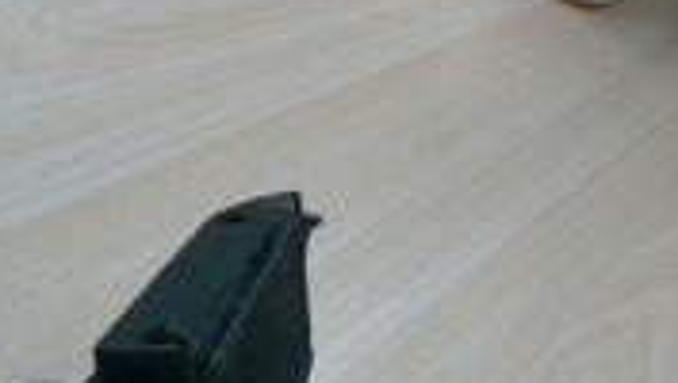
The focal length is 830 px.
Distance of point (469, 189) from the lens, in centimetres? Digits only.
26.6

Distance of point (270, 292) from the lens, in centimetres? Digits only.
8.7

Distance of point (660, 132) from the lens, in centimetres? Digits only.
32.4

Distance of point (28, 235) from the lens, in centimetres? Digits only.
21.5

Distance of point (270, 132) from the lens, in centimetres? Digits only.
26.5

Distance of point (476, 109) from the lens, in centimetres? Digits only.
30.3

